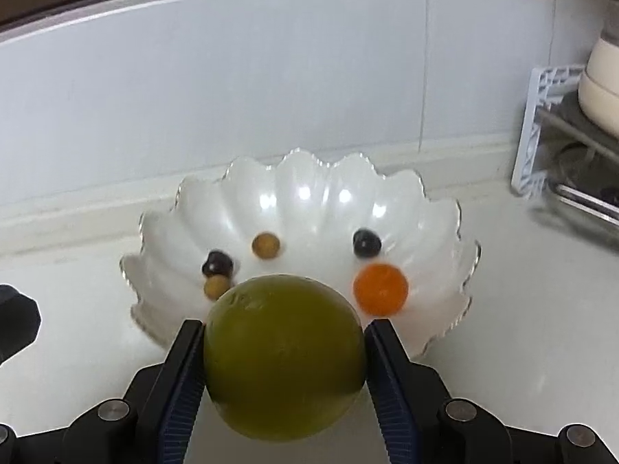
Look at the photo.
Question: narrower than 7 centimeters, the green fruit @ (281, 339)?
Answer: yes

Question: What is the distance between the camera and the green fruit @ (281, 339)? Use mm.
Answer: approximately 99 millimeters

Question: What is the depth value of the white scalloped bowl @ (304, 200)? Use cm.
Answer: approximately 44.3 centimeters

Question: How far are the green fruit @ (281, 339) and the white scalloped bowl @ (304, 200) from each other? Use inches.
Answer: approximately 13.7 inches

